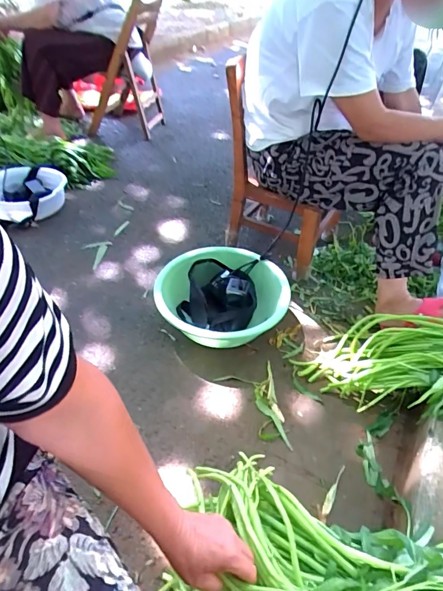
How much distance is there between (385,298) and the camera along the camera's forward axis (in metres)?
1.04

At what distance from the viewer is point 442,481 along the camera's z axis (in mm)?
654

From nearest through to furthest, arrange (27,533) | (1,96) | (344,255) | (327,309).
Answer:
(27,533) → (327,309) → (344,255) → (1,96)

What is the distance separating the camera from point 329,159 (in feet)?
2.96

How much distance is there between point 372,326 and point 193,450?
53.1cm

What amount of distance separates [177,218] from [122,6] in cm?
105.6

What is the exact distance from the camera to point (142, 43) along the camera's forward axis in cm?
182.6

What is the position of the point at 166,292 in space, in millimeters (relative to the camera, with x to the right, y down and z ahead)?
(-156, -7, 1093)

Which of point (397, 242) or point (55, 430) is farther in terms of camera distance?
point (397, 242)

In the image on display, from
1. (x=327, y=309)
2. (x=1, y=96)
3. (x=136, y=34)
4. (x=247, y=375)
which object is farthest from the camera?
(x=1, y=96)

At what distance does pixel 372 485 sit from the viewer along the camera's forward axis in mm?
768

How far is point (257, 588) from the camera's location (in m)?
0.44

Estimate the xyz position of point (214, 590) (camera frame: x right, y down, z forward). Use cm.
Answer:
(-0.8, 34.6, 45.4)

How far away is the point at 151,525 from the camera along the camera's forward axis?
0.41 m

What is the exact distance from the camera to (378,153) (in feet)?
2.93

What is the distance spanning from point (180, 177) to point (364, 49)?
103.6 cm

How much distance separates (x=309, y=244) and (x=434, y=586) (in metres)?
0.85

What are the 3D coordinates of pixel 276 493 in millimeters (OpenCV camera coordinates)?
(82, 293, 573)

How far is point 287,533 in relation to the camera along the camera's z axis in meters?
0.55

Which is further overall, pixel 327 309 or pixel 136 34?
pixel 136 34

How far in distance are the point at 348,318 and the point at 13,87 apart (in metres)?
1.84

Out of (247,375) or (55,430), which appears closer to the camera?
(55,430)

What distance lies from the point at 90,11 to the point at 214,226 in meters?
1.16
